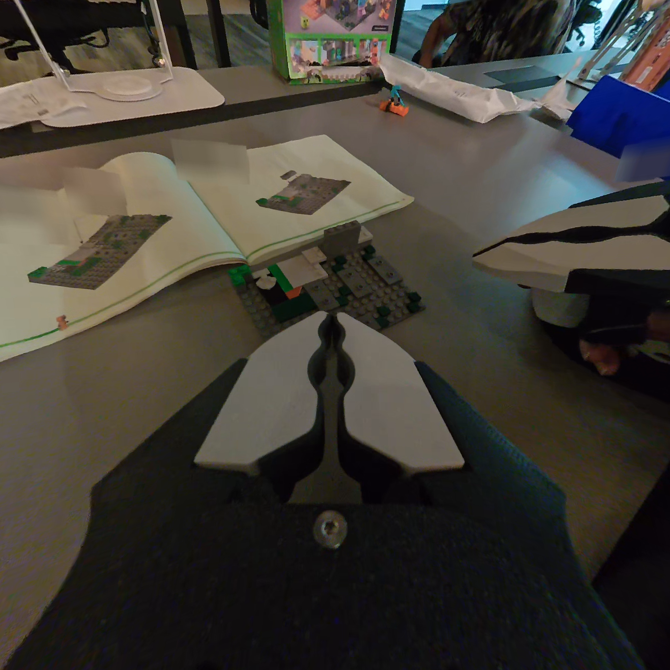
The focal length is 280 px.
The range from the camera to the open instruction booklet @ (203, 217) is 24.9 centimeters.
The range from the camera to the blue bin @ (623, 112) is 44.5 centimeters.
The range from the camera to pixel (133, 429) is 16.4 centimeters.
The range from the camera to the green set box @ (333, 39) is 45.4 centimeters.
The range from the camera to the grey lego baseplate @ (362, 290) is 23.1 centimeters.
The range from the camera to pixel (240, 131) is 37.1 centimeters.
